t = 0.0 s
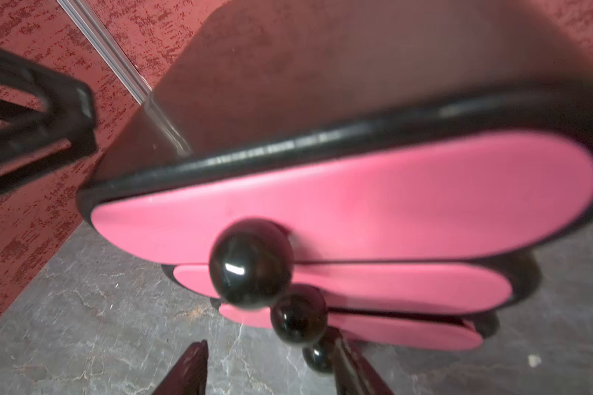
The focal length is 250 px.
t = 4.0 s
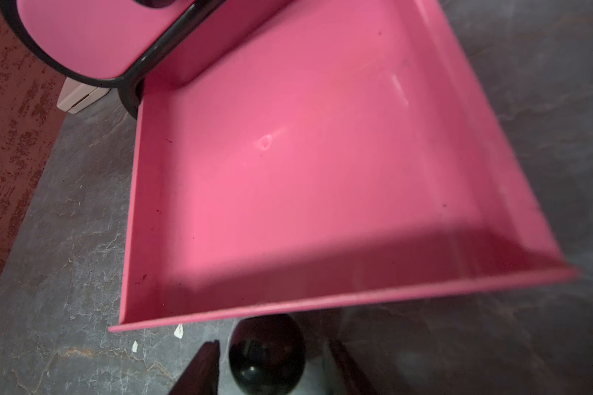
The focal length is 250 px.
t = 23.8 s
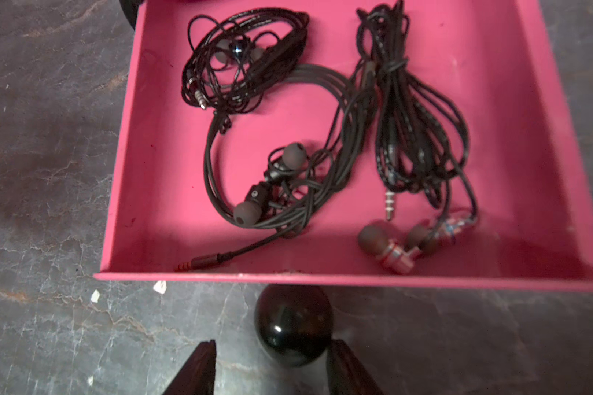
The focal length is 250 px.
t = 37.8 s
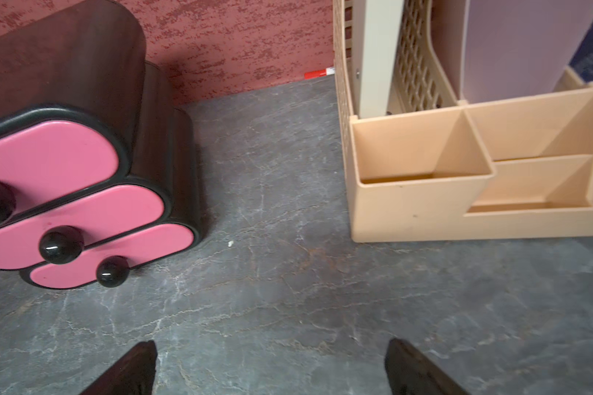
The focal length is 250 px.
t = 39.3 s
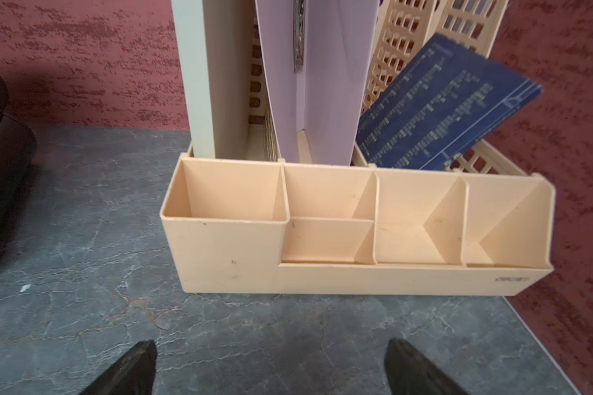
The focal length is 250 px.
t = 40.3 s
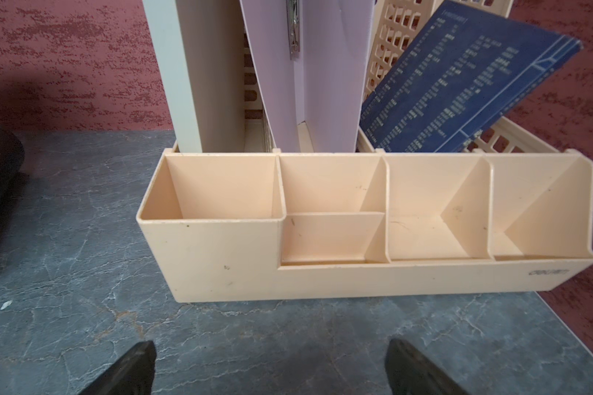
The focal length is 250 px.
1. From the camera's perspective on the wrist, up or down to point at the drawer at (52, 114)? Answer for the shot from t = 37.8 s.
up
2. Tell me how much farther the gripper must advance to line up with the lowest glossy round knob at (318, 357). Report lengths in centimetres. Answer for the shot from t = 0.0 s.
4.4
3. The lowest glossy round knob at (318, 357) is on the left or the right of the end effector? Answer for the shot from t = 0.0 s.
right
